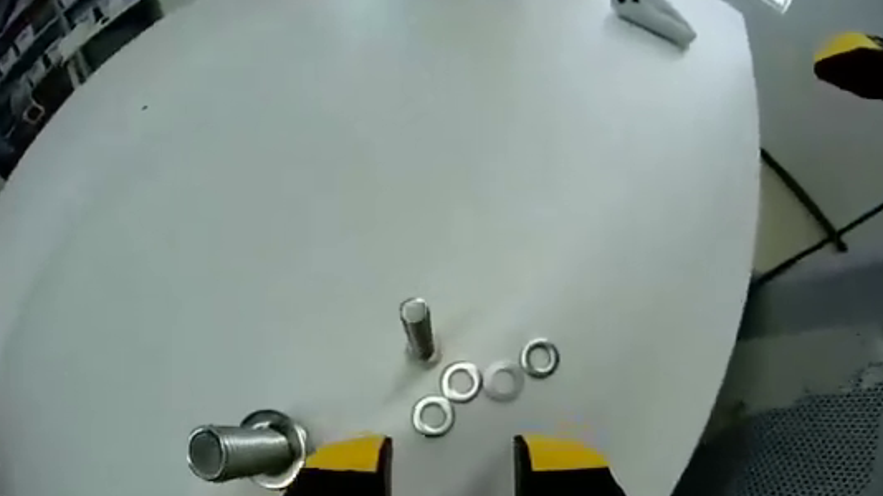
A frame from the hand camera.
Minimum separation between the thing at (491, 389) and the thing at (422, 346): 0.9 inches
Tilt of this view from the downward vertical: 30°
